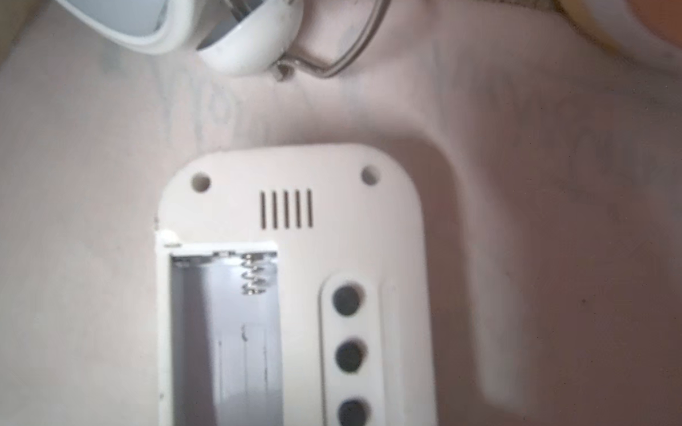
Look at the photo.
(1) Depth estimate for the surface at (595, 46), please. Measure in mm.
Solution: ~122 mm
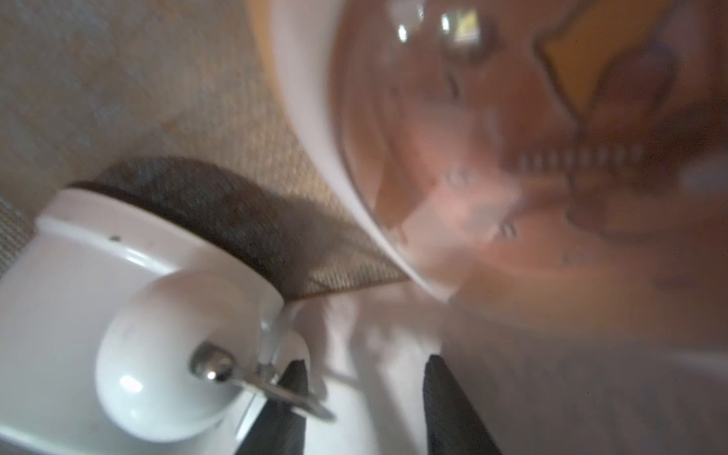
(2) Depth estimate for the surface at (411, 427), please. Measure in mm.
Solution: ~106 mm
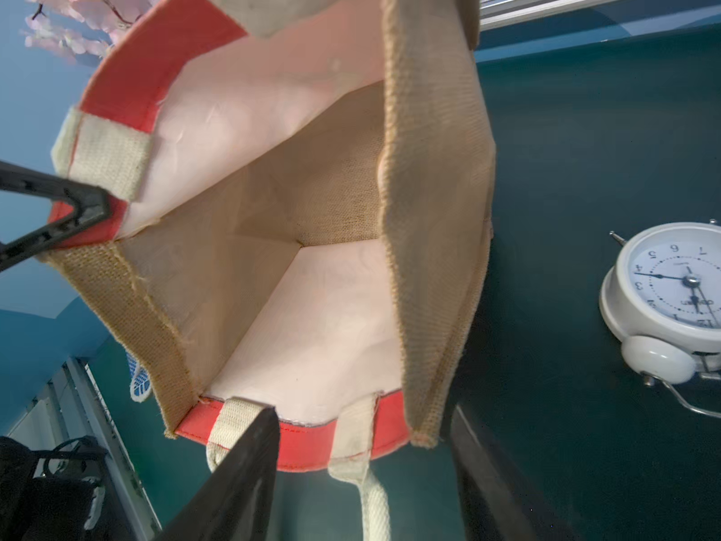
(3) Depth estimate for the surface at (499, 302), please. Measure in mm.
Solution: ~286 mm
